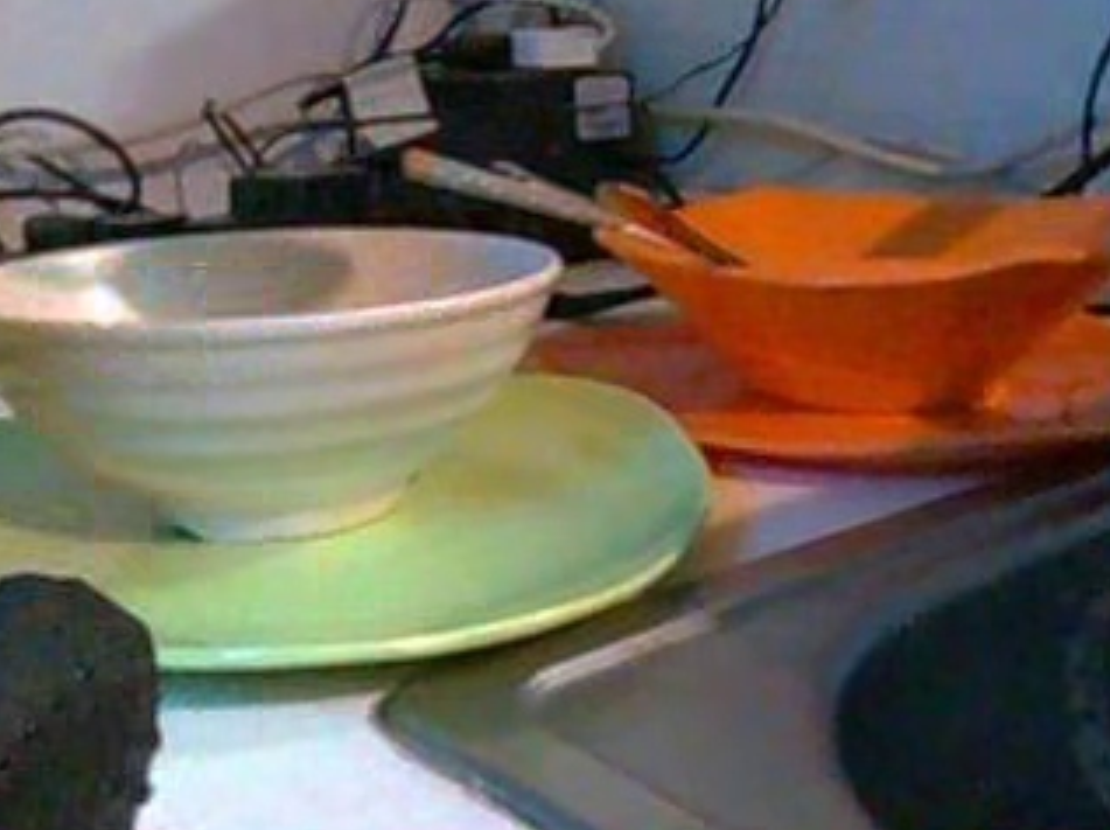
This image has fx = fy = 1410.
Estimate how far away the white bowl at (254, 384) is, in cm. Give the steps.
Real size ~ 11.7 cm
Edges: (1, 394), (505, 376)
Apparent size = sqrt((505 - 1)**2 + (394 - 376)**2) = 504 px
Distance from the camera = focal length * real size / apparent size = 1410 * 11.7 / 504 = 32.7 cm
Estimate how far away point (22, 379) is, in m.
0.315
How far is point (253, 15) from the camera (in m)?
0.879
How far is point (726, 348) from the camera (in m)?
0.464
